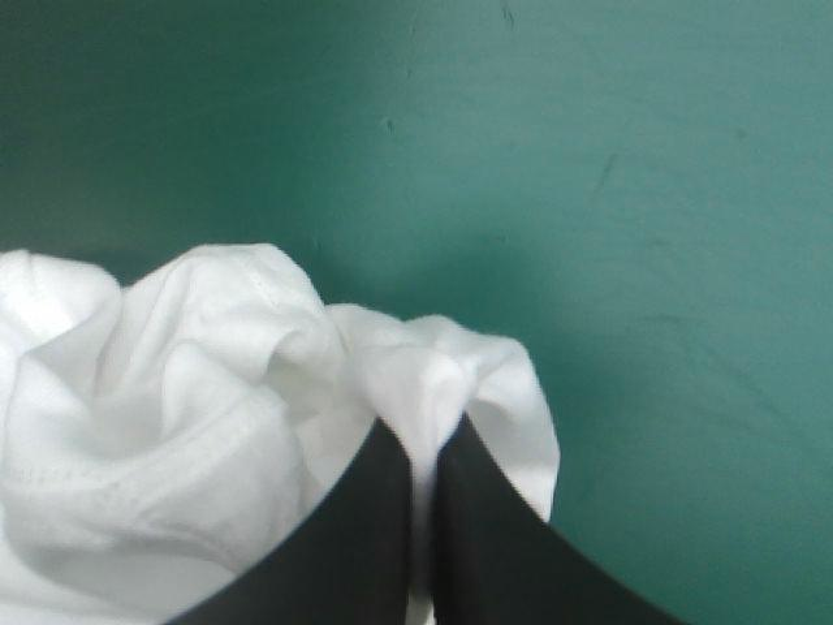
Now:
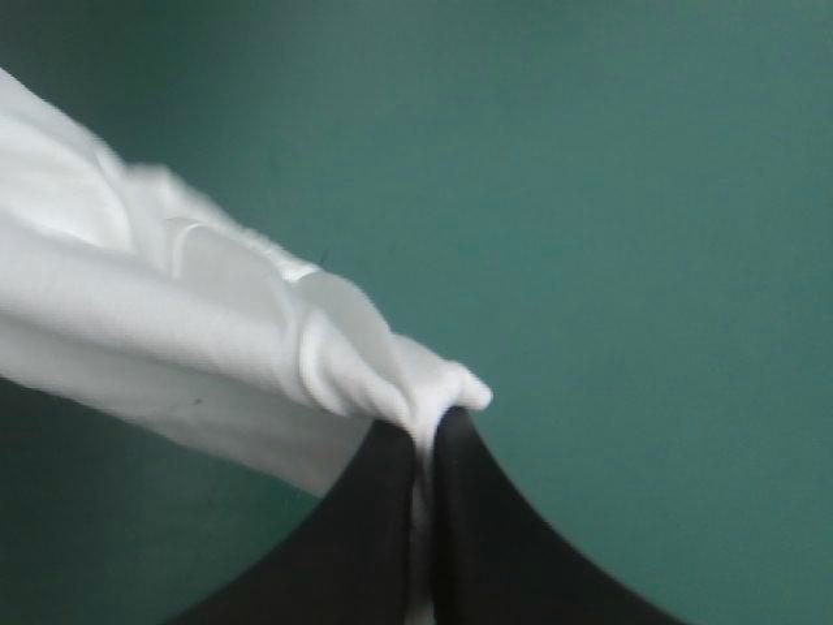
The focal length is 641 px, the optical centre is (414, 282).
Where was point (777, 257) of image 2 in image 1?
out of view
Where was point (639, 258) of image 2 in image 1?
out of view
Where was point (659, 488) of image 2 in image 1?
out of view
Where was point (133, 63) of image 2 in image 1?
out of view
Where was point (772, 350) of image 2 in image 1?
out of view
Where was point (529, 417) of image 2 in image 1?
out of view
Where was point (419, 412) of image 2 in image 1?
moved
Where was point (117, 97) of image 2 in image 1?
out of view
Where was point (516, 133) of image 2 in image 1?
out of view
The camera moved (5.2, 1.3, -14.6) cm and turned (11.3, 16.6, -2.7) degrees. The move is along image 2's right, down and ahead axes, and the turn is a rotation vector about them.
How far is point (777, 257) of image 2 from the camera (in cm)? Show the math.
In image 1: out of view, so can't triangulate
Estimated depth ≈ 38.7 cm
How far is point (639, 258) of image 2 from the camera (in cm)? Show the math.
In image 1: out of view, so can't triangulate
Estimated depth ≈ 37.4 cm
